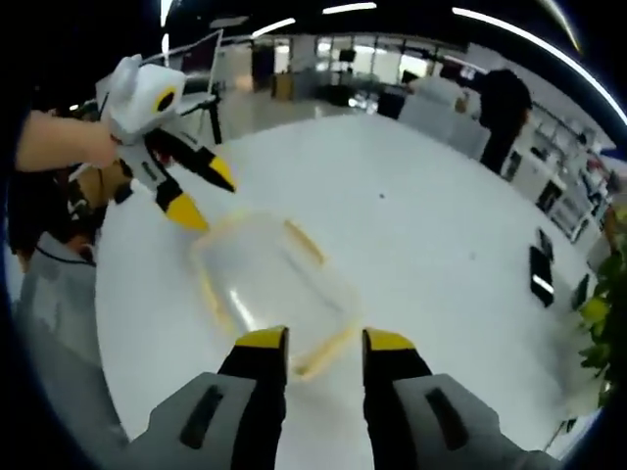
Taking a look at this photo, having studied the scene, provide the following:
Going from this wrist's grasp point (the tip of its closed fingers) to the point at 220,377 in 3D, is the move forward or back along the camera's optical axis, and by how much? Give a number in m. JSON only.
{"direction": "back", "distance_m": 0.073}

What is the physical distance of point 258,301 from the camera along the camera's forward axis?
0.780 ft

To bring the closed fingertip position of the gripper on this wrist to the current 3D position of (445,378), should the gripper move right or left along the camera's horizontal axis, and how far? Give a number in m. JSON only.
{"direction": "right", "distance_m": 0.034}

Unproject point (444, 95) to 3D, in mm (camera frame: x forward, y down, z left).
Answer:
(1419, -1392, -1191)

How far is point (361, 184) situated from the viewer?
418 mm

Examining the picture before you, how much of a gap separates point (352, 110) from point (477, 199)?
4170mm

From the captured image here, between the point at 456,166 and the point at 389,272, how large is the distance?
20.89 inches

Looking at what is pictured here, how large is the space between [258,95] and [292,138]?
5024 mm

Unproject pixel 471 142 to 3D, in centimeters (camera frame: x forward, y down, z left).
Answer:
(68.8, -43.0, -67.4)

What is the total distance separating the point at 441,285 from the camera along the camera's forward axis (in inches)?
10.31

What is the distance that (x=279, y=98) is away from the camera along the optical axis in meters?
4.11

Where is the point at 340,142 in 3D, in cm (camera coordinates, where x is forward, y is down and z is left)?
(57.7, -28.5, -5.4)

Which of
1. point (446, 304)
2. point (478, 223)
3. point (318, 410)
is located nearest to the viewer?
point (318, 410)

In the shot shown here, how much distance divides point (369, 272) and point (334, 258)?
0.05 metres

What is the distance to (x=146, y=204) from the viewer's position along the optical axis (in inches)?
14.06

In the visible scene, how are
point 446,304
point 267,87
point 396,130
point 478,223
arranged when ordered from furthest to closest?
1. point 267,87
2. point 396,130
3. point 478,223
4. point 446,304

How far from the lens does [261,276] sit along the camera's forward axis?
26.1 centimetres

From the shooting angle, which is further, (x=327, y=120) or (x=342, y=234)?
(x=327, y=120)

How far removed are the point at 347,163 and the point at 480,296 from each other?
406mm

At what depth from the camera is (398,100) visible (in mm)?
3442

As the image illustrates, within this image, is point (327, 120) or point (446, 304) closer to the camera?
point (446, 304)

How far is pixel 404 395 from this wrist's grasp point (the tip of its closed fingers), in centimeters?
7.8

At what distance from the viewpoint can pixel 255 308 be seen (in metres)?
0.23

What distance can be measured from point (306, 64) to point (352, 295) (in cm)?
556.1

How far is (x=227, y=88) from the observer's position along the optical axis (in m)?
3.08

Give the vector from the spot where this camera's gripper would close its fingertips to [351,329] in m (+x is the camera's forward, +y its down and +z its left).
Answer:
(0.092, 0.050, -0.021)

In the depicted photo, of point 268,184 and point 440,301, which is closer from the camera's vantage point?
point 440,301
